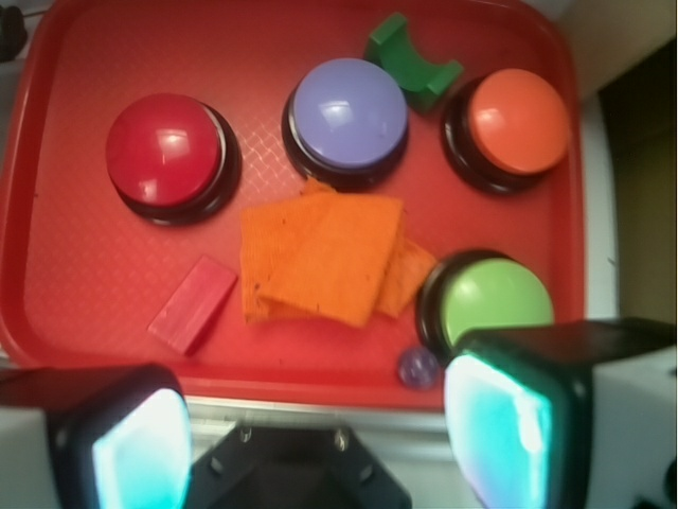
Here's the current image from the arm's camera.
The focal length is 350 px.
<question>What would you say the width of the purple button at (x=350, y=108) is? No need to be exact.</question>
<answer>7 centimetres.</answer>
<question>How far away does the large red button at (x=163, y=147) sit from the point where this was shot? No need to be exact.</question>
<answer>21 centimetres.</answer>
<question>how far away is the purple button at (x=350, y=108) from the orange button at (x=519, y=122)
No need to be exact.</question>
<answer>11 centimetres.</answer>
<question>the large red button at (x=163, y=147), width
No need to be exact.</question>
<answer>7 centimetres.</answer>
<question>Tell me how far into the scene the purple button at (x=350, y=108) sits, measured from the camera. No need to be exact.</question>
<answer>22 centimetres.</answer>
